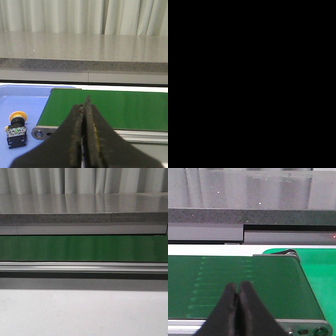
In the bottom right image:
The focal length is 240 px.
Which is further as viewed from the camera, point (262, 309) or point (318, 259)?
point (318, 259)

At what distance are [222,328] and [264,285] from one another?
269 millimetres

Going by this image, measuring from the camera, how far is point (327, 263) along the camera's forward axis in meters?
0.532

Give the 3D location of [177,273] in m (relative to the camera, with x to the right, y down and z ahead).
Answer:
(-0.112, 0.033, 0.358)

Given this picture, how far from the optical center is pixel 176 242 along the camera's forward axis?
23.74 inches

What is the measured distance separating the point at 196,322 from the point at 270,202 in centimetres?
41.7

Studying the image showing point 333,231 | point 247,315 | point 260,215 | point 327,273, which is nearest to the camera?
point 247,315

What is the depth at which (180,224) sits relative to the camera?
57.7 cm

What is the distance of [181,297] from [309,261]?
0.308m

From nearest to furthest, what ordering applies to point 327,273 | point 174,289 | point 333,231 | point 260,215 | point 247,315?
point 247,315 < point 174,289 < point 327,273 < point 260,215 < point 333,231

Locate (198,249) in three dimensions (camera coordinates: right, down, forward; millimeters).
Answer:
(-128, -6, 577)

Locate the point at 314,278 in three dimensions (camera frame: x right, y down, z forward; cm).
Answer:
(12.2, 5.1, 49.0)

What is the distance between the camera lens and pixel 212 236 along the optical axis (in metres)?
0.600

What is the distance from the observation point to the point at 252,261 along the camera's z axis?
400mm

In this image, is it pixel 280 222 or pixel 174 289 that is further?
pixel 280 222

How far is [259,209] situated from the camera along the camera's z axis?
1.869 feet

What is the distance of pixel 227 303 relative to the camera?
9.1 centimetres

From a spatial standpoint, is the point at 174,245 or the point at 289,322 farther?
the point at 174,245

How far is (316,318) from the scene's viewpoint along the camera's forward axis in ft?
0.943

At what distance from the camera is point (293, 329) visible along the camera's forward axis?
0.930 feet

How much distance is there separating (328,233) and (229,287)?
550mm

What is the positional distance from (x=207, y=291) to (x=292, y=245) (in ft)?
1.109

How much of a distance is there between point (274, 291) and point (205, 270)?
0.366 feet
